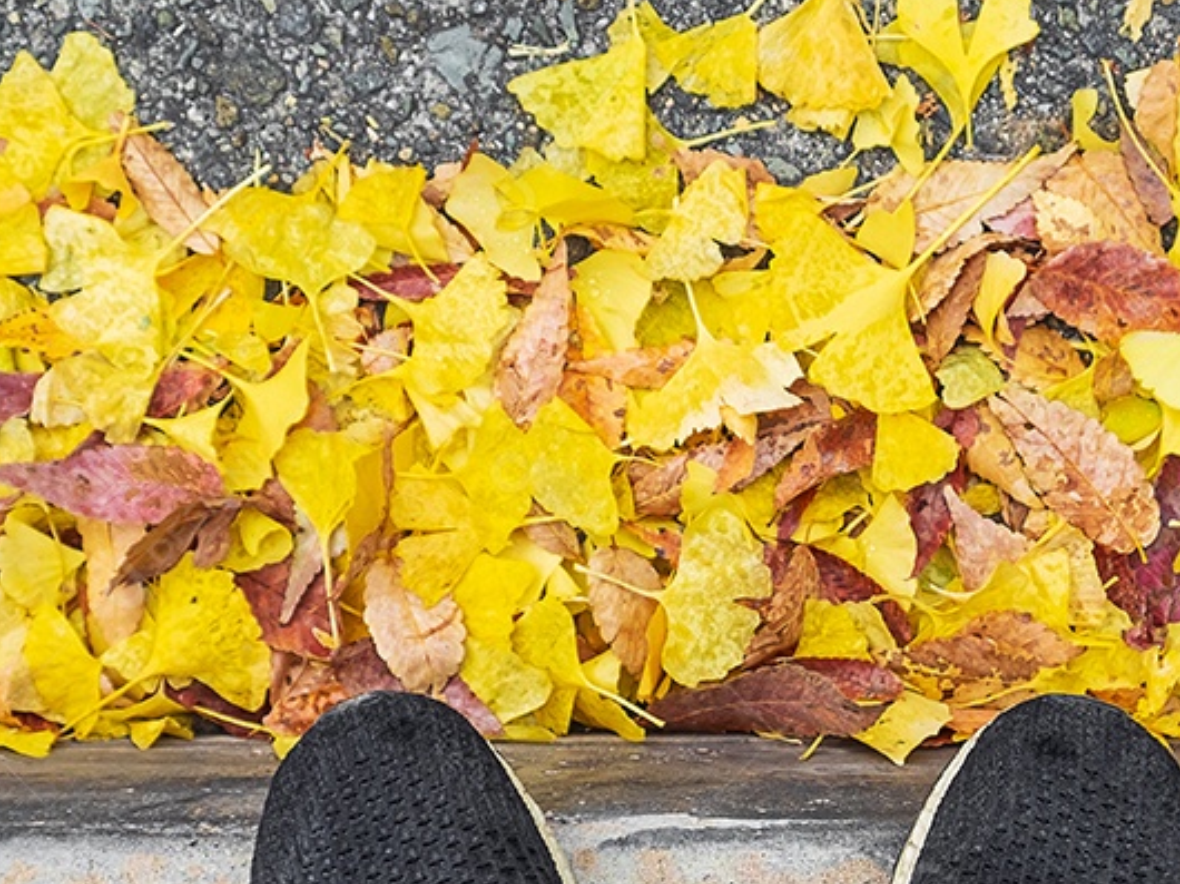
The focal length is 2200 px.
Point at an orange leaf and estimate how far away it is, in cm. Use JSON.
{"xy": [767, 706], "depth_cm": 75.0}
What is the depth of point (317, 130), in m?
0.752
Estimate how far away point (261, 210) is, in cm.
73.4
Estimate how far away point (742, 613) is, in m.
0.722
